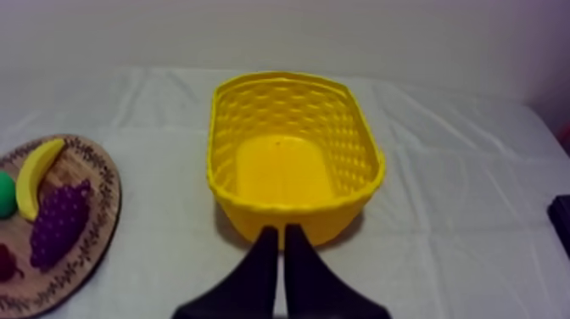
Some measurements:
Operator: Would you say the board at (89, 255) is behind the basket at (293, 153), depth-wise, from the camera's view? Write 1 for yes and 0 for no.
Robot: 0
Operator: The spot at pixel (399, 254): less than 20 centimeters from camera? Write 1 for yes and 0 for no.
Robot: 0
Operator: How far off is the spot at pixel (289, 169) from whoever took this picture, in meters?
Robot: Its depth is about 0.450 meters.
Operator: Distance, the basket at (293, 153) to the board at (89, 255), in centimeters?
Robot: Around 30.6 centimeters, point to point.
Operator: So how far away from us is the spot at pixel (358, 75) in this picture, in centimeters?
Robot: Roughly 63.7 centimeters from the viewpoint.
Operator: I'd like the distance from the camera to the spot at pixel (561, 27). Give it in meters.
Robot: The camera is 0.534 meters from the spot at pixel (561, 27).
